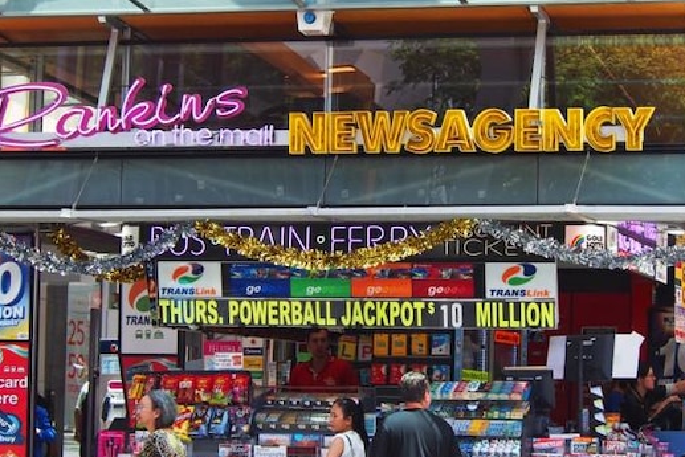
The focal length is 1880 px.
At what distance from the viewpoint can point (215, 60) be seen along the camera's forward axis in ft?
44.5

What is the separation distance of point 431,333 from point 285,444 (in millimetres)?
3527

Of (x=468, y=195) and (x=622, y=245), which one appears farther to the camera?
(x=622, y=245)

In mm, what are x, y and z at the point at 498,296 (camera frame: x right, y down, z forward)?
(1113, 481, 13342)

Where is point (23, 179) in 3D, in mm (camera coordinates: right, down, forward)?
(-2300, -353, 13619)

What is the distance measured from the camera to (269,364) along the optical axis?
18.2m

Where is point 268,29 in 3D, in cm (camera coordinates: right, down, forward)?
(-53, -142, 1352)

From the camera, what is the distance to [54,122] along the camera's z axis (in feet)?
44.9

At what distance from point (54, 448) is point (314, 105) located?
36.5ft

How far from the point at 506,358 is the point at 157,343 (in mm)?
3805

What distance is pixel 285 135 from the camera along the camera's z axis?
43.4 ft

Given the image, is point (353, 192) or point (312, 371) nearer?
point (353, 192)

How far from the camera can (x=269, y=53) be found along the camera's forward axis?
529 inches

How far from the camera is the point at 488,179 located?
12.9 meters

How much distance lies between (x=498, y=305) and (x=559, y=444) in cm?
108

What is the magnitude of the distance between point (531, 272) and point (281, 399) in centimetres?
214

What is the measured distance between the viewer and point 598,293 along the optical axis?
21.1 meters

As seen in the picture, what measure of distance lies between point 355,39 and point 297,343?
6092 mm

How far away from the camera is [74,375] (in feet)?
88.3

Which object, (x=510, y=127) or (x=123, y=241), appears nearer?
(x=510, y=127)

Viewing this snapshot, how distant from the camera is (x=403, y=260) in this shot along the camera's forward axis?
532 inches
